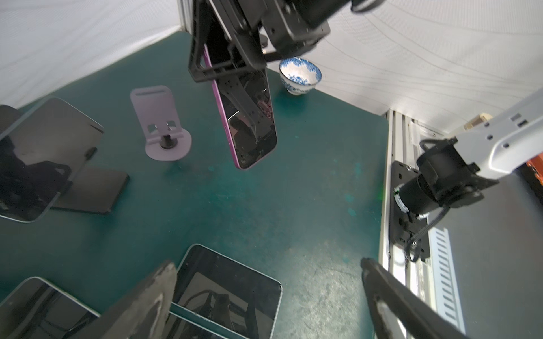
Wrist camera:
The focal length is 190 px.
Please determine the vector pointing from the gripper's fingertips to the phone, with components in centimeters along the camera axes (x right, y down, z forward).
(-1.9, -9.2, 11.3)
